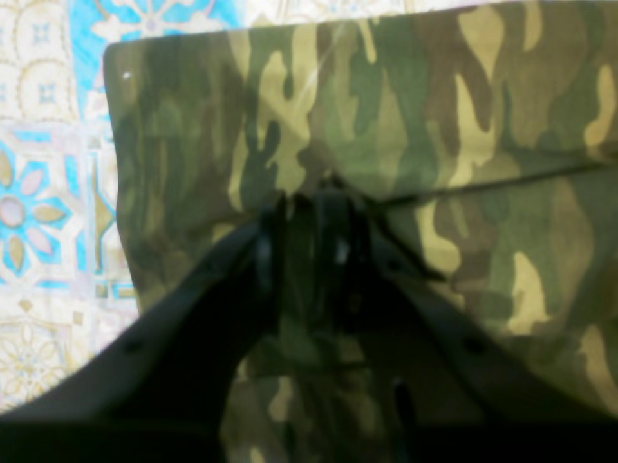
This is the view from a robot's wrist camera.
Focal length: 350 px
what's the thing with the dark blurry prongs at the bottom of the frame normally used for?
gripping and picking things up
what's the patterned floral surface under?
the camouflage fabric
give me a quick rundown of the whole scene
A piece of camouflage fabric in greens, browns and tan fills most of the view, with several folds or creases in it. It lies on a surface with a colourful floral tile-like pattern, visible on the left and along the top. Dark, blurry gripper parts reach in from the bottom edge.
Need depth of the point at pixel <473, 161> from the camera. Answer in mm.
142 mm
Depth-wise, which is further back, point <461, 249> or point <43, 217>?
point <43, 217>
How far does point <303, 26> lie from the point of view of this shot (mm)?
154 mm
